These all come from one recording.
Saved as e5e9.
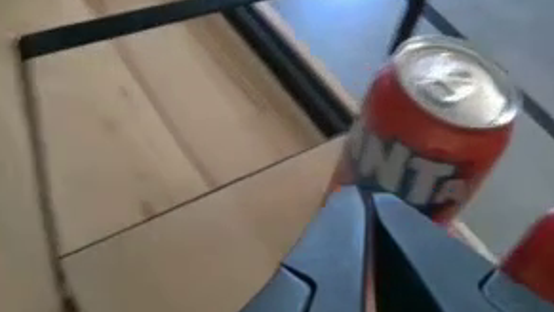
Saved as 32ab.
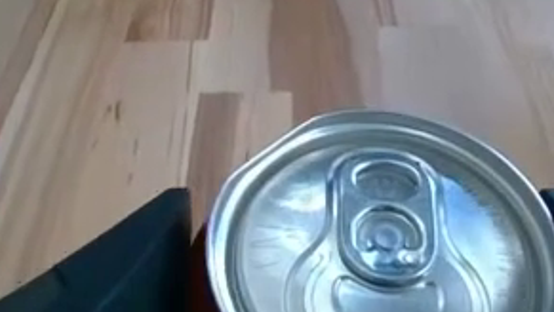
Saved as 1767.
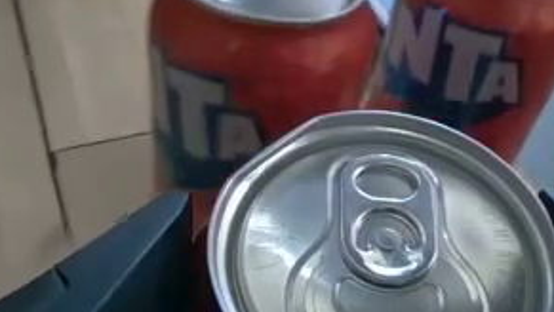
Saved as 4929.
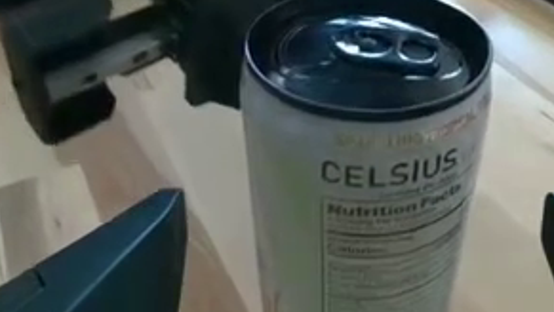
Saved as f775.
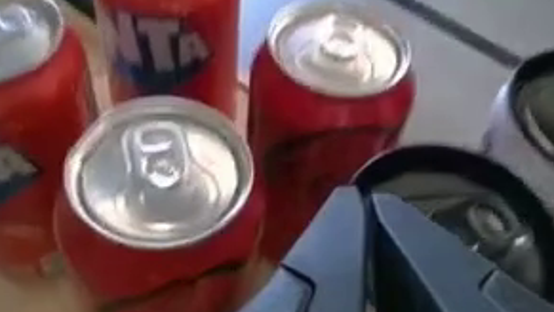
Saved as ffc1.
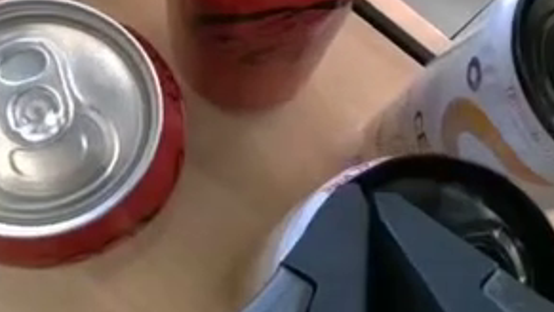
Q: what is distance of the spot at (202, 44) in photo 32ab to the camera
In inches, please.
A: 12.7 inches
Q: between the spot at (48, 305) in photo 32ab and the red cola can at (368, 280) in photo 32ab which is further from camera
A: the red cola can at (368, 280) in photo 32ab
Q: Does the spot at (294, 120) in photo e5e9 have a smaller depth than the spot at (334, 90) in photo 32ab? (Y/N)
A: N
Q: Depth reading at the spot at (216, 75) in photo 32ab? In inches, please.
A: 12.1 inches
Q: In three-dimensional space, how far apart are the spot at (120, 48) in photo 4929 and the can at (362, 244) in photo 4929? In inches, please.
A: 4.9 inches
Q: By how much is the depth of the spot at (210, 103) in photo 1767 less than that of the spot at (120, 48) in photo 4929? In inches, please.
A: 2.5 inches
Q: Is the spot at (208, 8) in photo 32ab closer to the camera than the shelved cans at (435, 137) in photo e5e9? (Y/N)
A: N
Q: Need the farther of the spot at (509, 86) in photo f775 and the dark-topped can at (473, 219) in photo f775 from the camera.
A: the spot at (509, 86) in photo f775
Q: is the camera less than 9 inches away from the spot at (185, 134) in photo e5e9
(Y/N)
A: N
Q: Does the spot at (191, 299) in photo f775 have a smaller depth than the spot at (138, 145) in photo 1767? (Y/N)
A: Y
